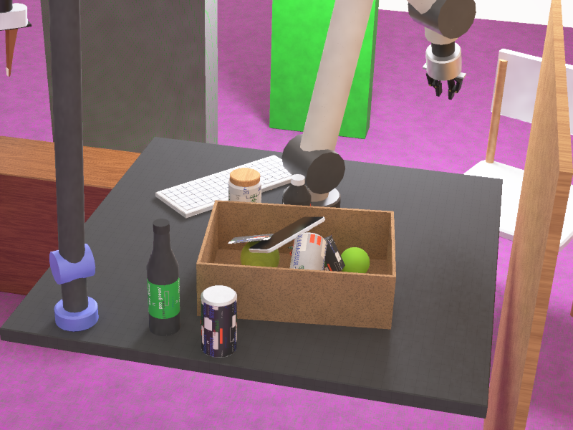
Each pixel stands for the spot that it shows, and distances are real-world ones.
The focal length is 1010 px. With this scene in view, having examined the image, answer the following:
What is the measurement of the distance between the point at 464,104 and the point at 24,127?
6.975 feet

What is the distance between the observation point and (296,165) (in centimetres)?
230.4

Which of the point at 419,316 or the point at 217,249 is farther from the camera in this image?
the point at 217,249

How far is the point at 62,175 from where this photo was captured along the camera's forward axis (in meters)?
1.755

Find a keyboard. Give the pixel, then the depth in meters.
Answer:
(215, 187), 2.430 meters

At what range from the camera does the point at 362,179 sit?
2528mm

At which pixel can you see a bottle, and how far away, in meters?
(162, 283), 1.868 meters

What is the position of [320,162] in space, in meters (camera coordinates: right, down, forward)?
(0.076, -0.118, 2.275)

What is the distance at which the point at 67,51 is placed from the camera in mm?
1616

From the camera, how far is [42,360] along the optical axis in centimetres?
312.4

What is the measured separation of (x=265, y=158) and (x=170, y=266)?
0.769 m

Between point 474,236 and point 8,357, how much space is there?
158.4 centimetres

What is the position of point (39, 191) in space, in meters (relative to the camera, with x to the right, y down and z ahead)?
(-0.784, -0.074, 3.216)

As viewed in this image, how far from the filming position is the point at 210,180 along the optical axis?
2459 millimetres

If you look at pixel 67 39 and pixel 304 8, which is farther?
pixel 304 8

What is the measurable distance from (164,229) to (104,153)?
1599 mm

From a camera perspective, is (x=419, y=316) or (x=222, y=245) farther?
(x=222, y=245)

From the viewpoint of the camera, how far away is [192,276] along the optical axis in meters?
2.113

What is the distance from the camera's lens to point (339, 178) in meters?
2.324
